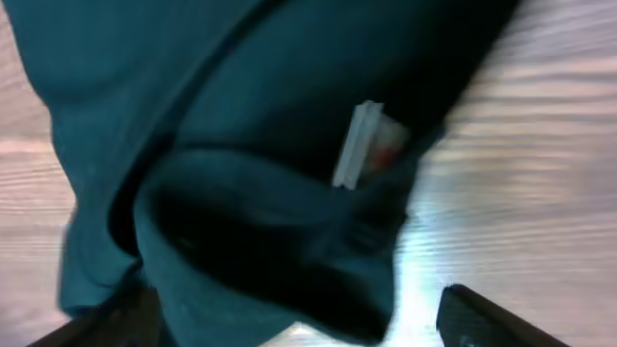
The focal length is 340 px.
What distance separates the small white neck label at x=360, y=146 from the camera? 6.5 inches
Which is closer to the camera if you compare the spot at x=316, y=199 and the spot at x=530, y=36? the spot at x=530, y=36
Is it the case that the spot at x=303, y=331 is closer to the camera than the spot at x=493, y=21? no
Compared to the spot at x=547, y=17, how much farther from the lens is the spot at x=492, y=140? 1.0 inches
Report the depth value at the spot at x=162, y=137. 7.7 inches
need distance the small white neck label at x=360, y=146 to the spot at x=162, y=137 4.5 inches
